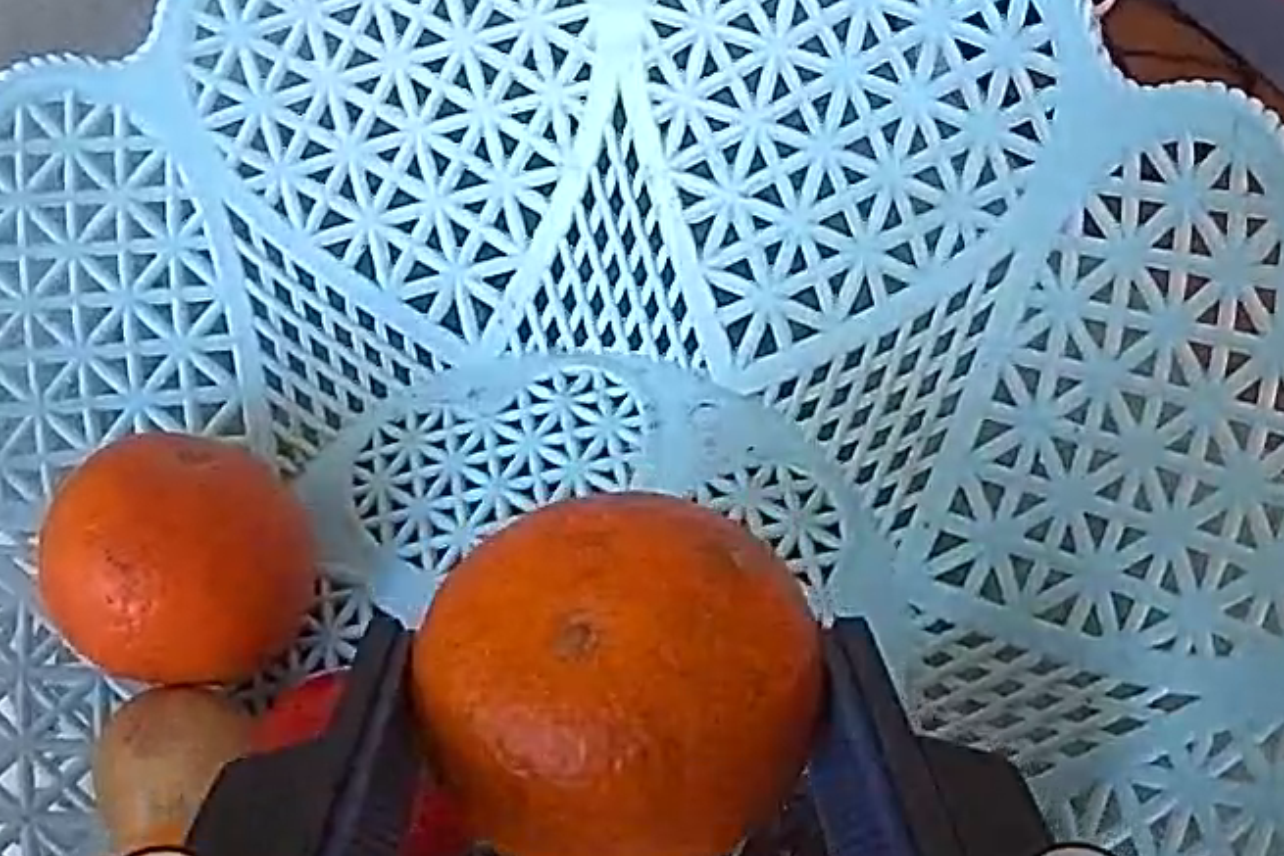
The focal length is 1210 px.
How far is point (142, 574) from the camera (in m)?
0.14
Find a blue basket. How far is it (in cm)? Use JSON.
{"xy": [1112, 345], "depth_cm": 14.8}
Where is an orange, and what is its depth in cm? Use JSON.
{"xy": [616, 688], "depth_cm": 10.1}
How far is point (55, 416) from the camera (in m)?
0.17
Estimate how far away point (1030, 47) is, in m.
0.15
